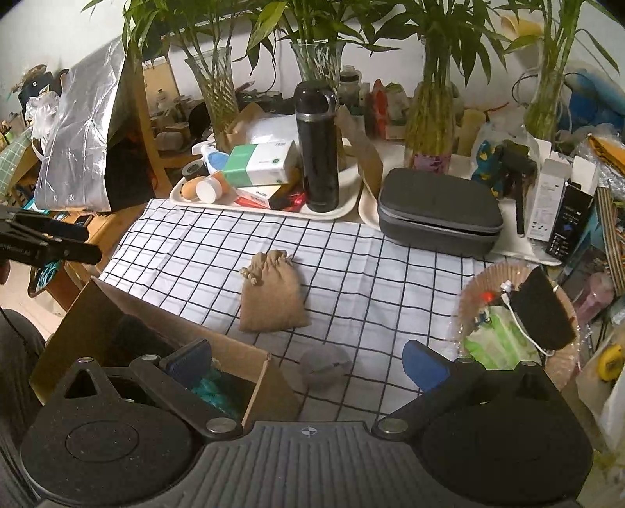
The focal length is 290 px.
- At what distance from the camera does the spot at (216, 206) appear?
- ~57.7 cm
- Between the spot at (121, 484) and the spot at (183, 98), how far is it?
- ~134.1 cm
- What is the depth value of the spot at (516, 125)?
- ~42.5 cm
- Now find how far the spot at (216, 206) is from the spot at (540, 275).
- ~60.2 cm
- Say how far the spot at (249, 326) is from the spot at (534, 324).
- ~41.4 cm
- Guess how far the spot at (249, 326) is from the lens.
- ~40.9 cm
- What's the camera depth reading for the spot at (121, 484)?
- ~3.3 cm
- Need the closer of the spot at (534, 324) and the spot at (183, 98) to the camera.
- The spot at (534, 324)
